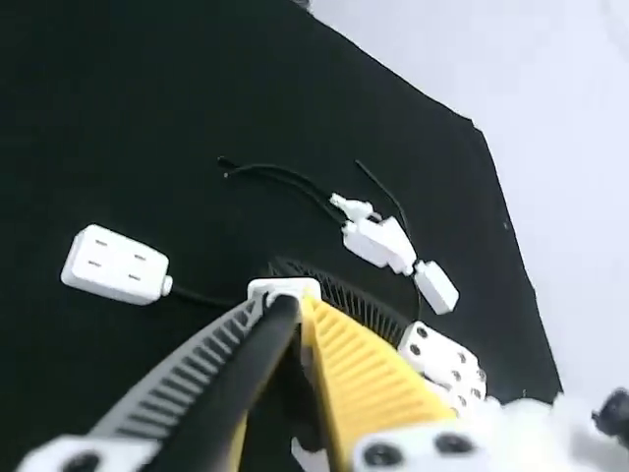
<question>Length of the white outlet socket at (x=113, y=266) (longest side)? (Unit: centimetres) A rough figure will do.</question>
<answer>Approximately 6 cm</answer>
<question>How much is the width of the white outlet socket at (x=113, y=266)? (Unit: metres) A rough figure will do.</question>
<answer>Approximately 0.03 m</answer>
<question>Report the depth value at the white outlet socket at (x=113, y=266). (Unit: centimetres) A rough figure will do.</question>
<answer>Approximately 24 cm</answer>
